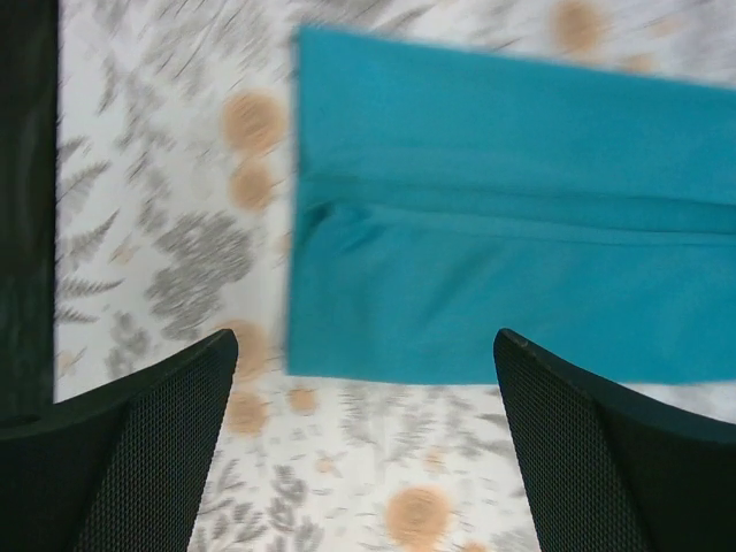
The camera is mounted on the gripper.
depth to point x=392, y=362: 30.6cm.
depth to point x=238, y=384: 29.4cm.
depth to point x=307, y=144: 29.3cm.
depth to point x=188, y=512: 10.9cm.
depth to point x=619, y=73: 32.4cm.
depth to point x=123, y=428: 8.1cm.
